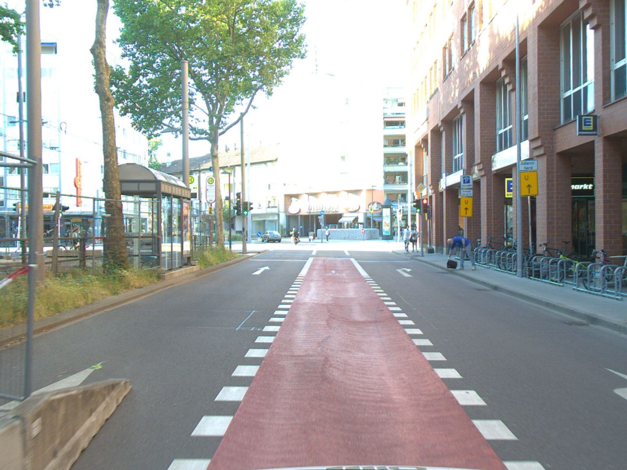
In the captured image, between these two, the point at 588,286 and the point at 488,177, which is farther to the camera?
the point at 488,177

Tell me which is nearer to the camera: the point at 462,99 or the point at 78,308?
the point at 78,308

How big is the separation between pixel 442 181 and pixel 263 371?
31208 millimetres

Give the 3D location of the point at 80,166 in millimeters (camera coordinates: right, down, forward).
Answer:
(-28479, -7954, 78746)

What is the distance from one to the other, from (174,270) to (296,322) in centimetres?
970

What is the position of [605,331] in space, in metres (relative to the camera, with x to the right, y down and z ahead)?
(4.64, 1.46, 9.85)

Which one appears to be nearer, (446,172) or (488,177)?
(488,177)

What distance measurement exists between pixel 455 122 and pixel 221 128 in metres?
13.4

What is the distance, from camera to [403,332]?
9.72 metres

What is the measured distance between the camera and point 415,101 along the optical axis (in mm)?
47584

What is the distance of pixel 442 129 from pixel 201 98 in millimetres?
14563

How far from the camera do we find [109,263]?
1586 centimetres

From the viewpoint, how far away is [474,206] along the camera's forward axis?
30.1m

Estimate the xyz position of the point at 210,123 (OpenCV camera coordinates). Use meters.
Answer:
(-5.46, -5.66, 33.85)

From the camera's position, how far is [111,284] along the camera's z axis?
46.8 feet

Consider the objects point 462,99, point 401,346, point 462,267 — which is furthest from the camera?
point 462,99

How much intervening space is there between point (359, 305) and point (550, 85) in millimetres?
10569

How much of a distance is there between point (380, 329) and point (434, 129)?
31376 mm

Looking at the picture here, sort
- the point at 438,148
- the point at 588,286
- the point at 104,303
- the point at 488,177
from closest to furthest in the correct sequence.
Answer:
the point at 104,303, the point at 588,286, the point at 488,177, the point at 438,148

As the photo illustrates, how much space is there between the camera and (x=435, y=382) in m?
6.46

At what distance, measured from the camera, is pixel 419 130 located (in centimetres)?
4525

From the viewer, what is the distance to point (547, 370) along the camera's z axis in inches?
277

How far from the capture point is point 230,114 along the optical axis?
3467 cm
